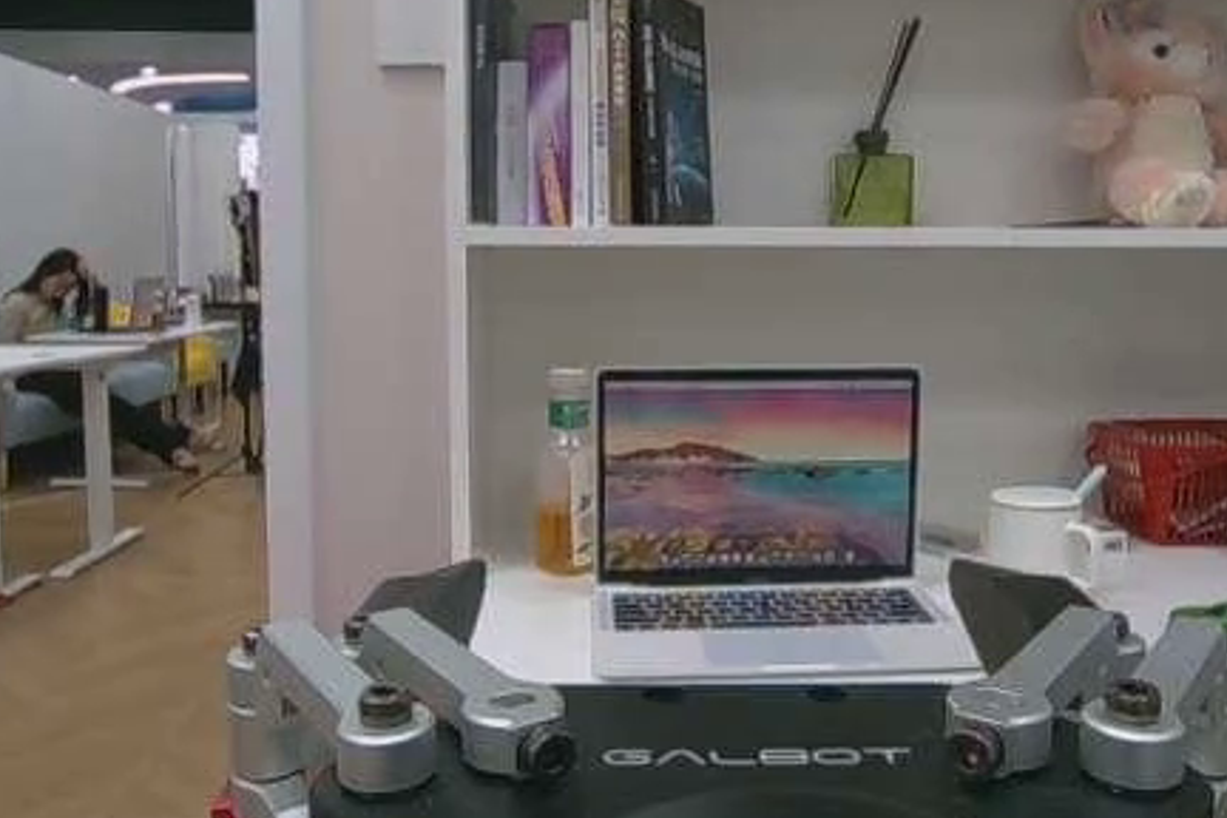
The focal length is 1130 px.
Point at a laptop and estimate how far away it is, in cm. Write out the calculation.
Location: (759, 521)
Edges: (600, 525), (915, 525)
Apparent size = 915 - 600 = 315 px
Actual size ≈ 29.0 cm
Depth = focal length · actual size / apparent size = 1130 · 29.0 / 315 = 104.0 cm
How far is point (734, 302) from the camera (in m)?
1.316
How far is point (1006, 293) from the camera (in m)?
1.335
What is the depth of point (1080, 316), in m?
1.342
